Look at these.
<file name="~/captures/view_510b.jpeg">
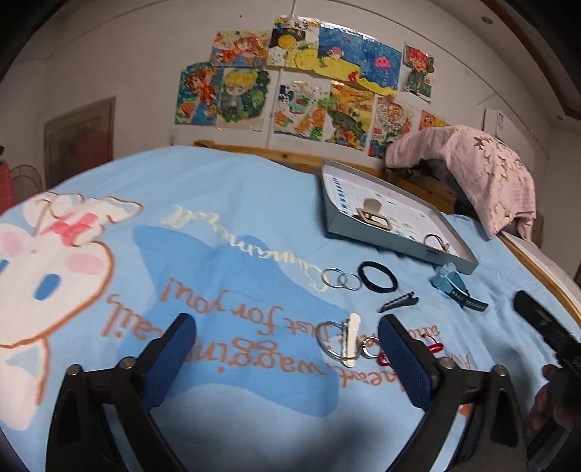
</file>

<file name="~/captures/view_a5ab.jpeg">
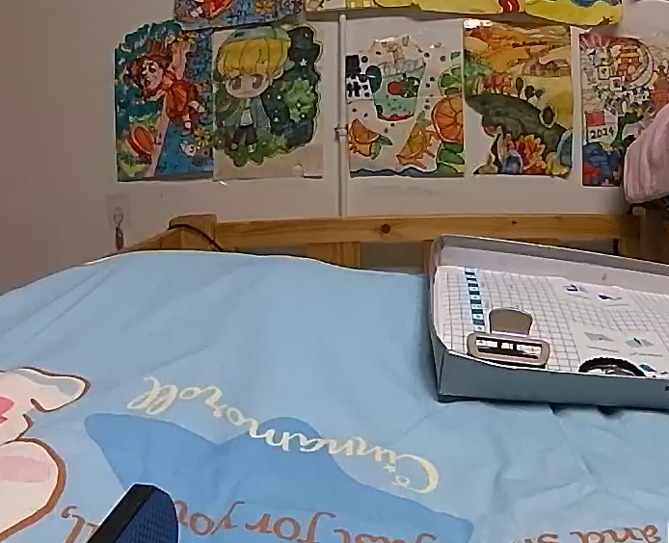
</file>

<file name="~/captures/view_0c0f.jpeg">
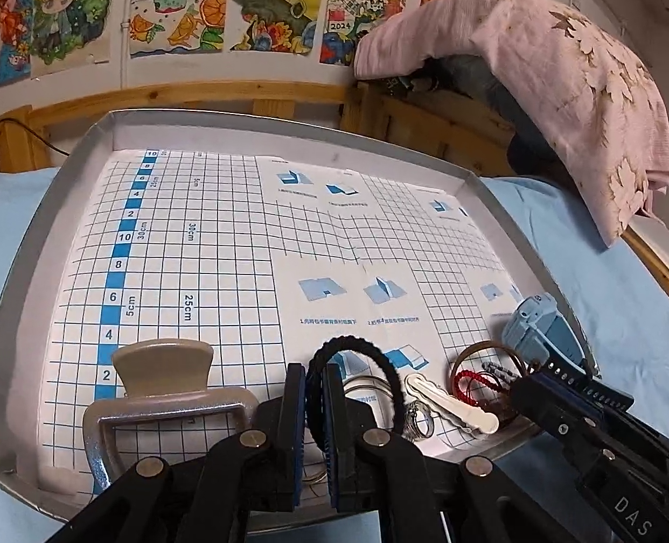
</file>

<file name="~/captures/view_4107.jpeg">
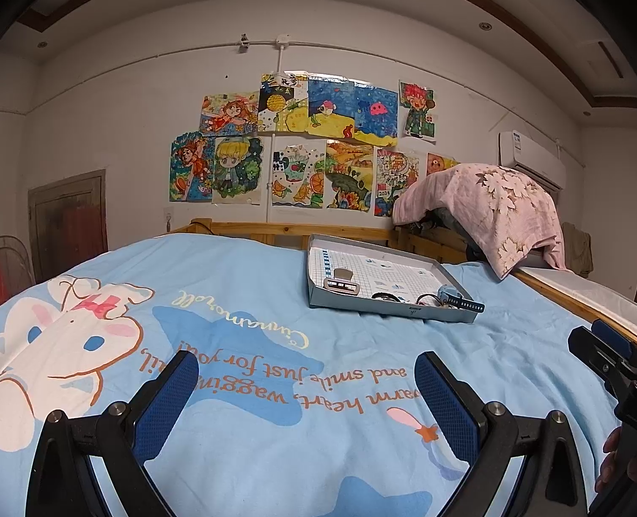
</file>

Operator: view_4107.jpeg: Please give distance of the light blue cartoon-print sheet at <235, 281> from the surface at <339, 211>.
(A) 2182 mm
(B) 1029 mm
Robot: (B) 1029 mm
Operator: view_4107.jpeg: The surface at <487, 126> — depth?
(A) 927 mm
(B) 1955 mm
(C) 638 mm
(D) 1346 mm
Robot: (D) 1346 mm
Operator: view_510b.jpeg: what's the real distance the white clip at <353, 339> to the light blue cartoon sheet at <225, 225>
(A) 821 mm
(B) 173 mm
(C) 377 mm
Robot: (B) 173 mm
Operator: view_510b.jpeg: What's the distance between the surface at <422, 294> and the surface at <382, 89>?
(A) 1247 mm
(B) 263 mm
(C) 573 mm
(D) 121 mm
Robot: (A) 1247 mm
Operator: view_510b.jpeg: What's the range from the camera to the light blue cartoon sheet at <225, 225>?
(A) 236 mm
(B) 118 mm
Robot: (A) 236 mm
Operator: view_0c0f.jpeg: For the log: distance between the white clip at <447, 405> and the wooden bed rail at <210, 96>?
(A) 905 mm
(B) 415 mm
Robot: (A) 905 mm
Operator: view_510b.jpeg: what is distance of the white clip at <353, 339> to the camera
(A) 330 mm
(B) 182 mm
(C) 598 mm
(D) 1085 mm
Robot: (B) 182 mm
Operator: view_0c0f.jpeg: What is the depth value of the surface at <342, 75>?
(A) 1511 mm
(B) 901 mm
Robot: (B) 901 mm
